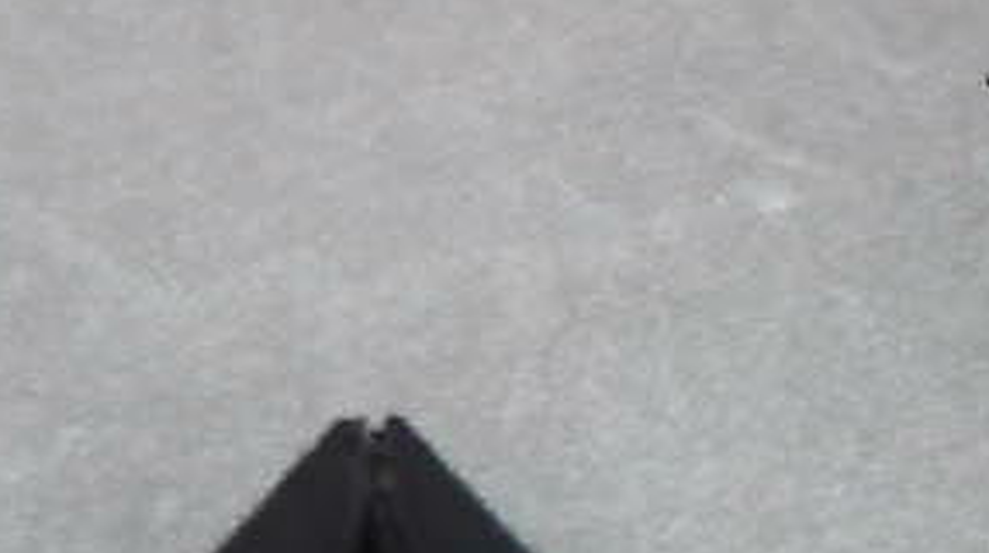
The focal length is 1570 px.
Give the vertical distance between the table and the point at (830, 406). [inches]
Its height is 0.0 inches.

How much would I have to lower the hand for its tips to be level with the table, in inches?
I'd estimate 4.0 inches.

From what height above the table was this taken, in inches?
It's 8.0 inches up.

